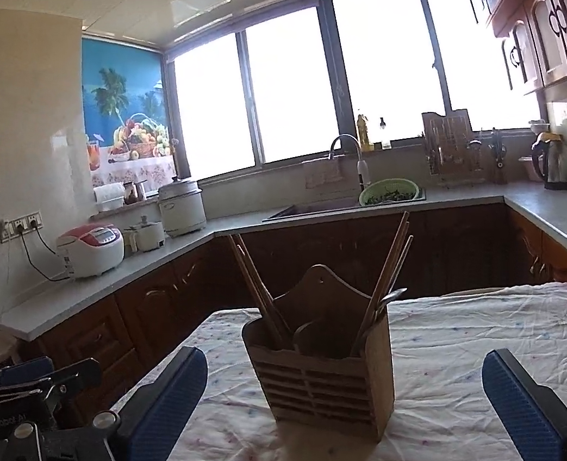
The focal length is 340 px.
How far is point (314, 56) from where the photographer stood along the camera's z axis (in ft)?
6.868

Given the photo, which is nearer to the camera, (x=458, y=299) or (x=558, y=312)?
(x=558, y=312)

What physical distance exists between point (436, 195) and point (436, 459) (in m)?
1.371

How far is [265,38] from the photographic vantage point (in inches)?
86.42

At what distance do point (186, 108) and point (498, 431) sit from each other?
279.1cm

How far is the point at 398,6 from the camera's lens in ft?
5.853

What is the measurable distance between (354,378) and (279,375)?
3.64 inches

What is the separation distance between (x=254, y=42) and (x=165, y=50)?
2.674 ft

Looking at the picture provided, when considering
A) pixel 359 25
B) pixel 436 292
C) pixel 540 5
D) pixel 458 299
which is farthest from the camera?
pixel 359 25

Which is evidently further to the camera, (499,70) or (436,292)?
(499,70)

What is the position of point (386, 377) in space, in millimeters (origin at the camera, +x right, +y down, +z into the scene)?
(107, 158, 323)

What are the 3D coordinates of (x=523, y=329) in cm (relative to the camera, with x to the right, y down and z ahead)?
(36.4, 15.1, 40.0)

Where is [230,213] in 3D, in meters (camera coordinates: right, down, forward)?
(-0.379, -0.123, 2.380)

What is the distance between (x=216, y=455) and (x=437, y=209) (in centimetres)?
127.2

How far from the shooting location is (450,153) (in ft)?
5.129

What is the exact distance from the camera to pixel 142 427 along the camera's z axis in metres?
0.068

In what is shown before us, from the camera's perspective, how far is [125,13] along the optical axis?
1673 millimetres

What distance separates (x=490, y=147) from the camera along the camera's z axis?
1461 millimetres

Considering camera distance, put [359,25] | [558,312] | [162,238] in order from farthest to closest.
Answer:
[359,25]
[162,238]
[558,312]

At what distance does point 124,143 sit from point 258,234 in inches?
48.81

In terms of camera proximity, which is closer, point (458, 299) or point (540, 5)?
point (458, 299)

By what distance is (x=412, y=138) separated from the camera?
6.076 ft

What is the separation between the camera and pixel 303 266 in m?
1.612
